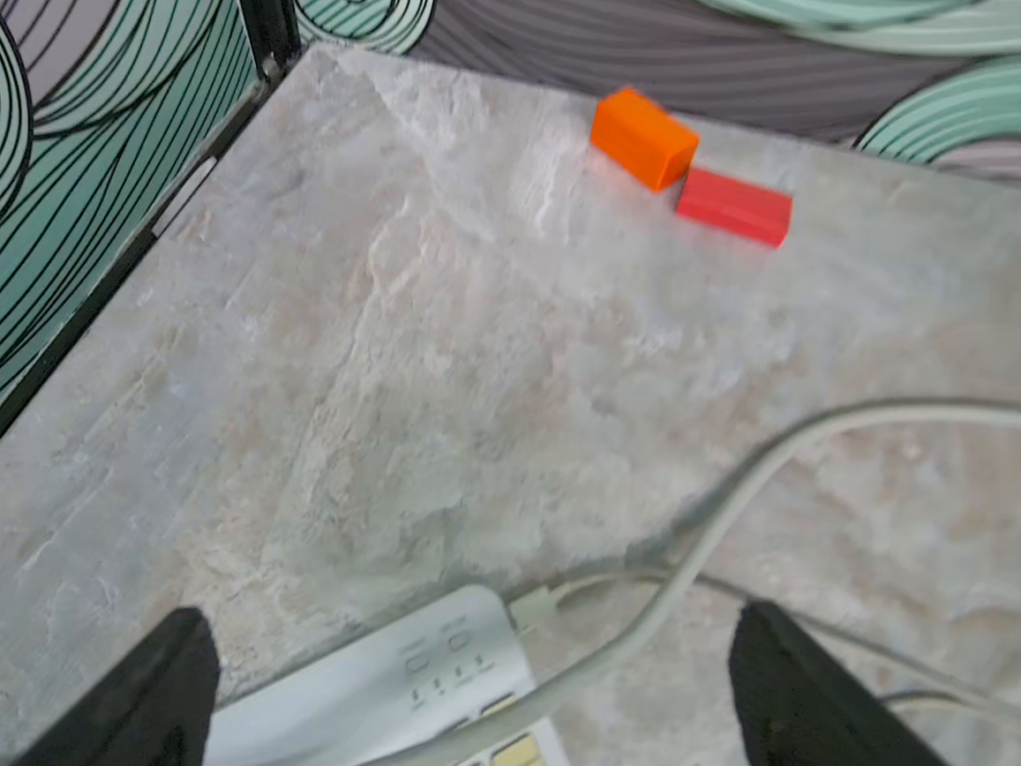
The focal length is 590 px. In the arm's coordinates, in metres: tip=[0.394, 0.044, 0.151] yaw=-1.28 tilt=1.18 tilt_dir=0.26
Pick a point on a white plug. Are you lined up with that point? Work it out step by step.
White plug: at (538, 600)
Going straight down, the gripper lands at: (446, 743)
Offset right in the image ~ 0.035 m
Offset up in the image ~ 0.043 m
Image right, in the arm's axes = (cos(yaw), sin(yaw)) = (cos(-1.28), sin(-1.28)) = (0.287, -0.958)
Image up, in the arm's axes = (-sin(yaw), cos(yaw)) = (0.958, 0.287)
Move = offset right * image right + offset up * image up = 0.035 * (0.287, -0.958) + 0.043 * (0.958, 0.287) = (0.051, -0.021) m
Target = tip + move = (0.394, 0.044) + (0.051, -0.021) = (0.445, 0.023) m
Length of the move = sqrt(0.051**2 + (-0.021)**2) = 0.055 m
Lined up (within 0.02 m)? 0.055 >= 0.02, so no
